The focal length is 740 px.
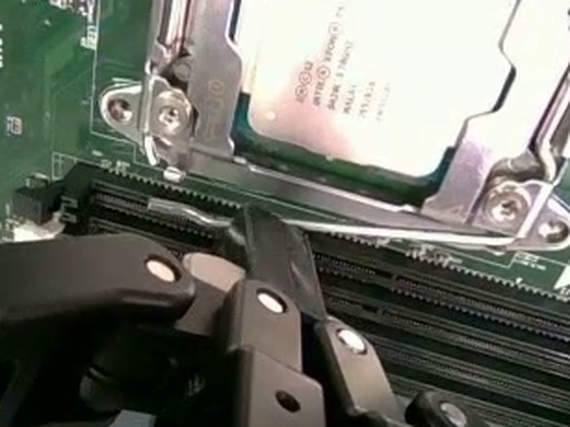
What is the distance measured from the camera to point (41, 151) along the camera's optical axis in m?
0.17

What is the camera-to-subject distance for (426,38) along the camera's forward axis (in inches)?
5.33

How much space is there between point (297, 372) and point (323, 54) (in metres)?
0.06

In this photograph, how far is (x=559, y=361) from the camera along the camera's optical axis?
0.562 ft

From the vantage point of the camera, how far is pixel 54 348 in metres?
0.09

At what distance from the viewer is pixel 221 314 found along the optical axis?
4.48 inches

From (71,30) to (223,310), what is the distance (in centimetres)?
7.4

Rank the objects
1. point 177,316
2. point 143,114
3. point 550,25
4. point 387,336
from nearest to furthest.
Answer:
1. point 177,316
2. point 550,25
3. point 143,114
4. point 387,336

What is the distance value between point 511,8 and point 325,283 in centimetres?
7.0

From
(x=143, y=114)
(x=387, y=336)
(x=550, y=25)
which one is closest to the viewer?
(x=550, y=25)

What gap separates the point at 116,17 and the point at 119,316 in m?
0.07

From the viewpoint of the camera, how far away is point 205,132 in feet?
0.50

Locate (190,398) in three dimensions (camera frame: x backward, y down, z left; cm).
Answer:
(-10.4, 2.7, 1.4)

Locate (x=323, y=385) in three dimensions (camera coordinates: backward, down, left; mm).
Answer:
(-111, 26, -6)

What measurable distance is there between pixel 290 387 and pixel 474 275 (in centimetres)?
8.3

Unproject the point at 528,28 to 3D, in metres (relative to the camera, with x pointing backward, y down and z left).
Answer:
(-0.133, -0.031, -0.041)

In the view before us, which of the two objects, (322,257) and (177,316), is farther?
(322,257)

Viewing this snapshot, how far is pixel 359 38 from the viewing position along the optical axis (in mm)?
137

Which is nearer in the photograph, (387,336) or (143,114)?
(143,114)

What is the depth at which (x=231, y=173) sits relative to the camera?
0.16 meters

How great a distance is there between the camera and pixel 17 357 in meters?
0.09

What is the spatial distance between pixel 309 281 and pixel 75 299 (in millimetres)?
53

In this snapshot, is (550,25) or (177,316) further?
(550,25)
